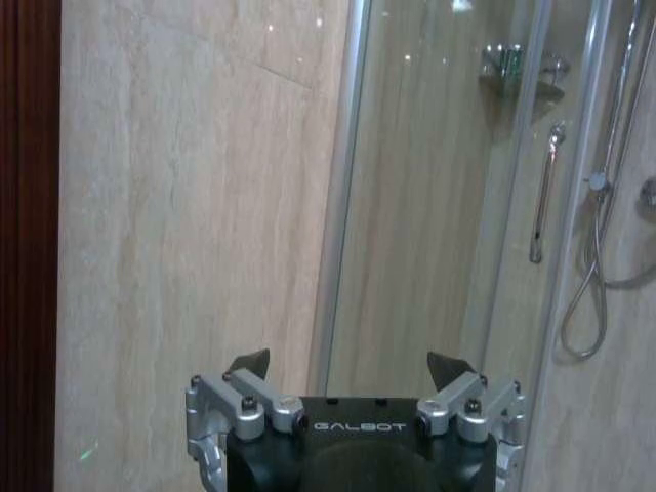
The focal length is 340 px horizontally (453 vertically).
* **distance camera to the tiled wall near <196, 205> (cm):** 57.9
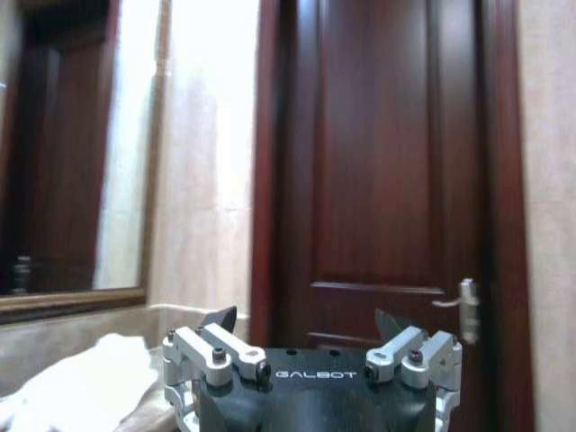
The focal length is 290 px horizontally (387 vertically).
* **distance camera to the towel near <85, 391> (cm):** 60.7
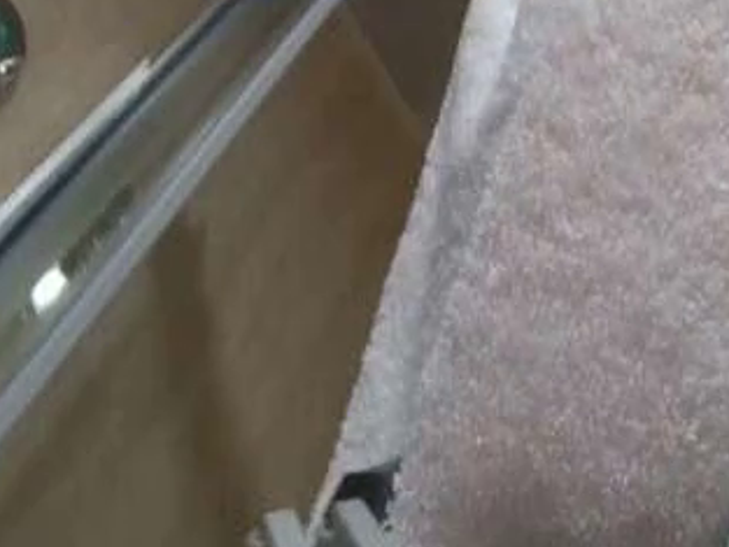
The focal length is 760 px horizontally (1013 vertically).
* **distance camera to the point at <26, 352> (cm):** 32.4
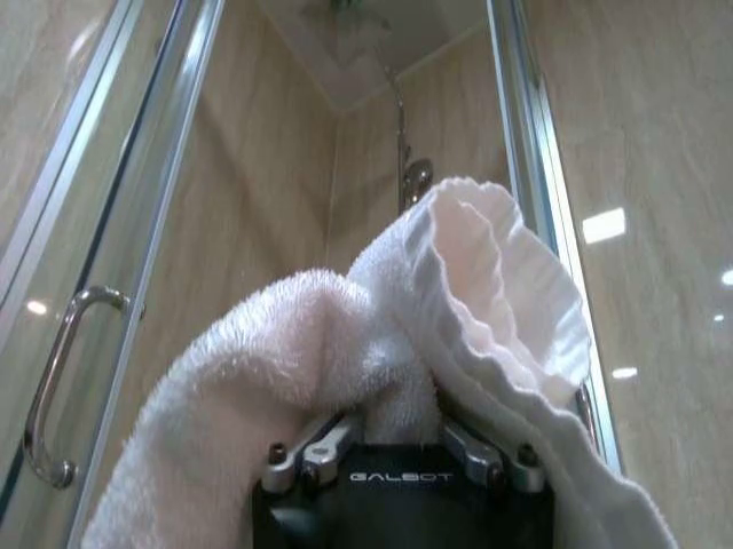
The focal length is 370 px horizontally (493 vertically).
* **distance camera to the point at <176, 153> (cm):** 48.6
